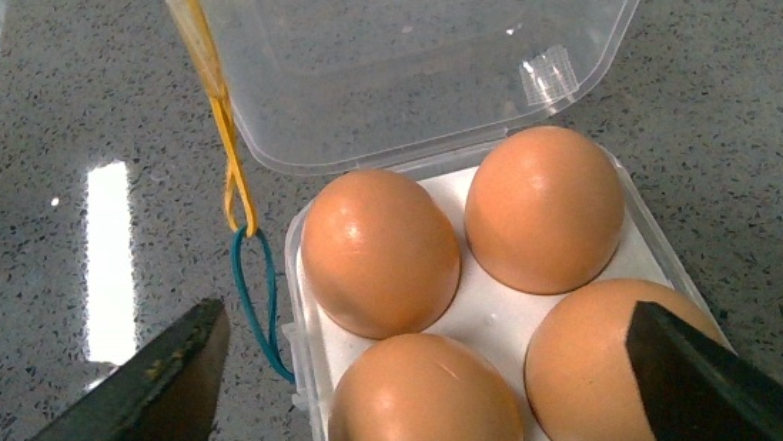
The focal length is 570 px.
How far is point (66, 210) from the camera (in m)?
0.228
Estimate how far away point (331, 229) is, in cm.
13.8
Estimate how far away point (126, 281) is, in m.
0.206
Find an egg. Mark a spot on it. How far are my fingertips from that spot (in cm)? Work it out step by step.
Where the fingertips would meet: at (416, 317), depth: about 10.0 cm
Egg: at (425, 424), depth: about 11.2 cm
Forward = object depth - fingertip depth = 11.2 - 10.0 = 1.2 cm
Right of the fingertips: about 0.3 cm
Down from the fingertips: about 2.4 cm
Distance = sqrt(forward^2 + right^2 + down^2) = sqrt(1.2^2 + 0.3^2 + 2.4^2) = 2.7 cm
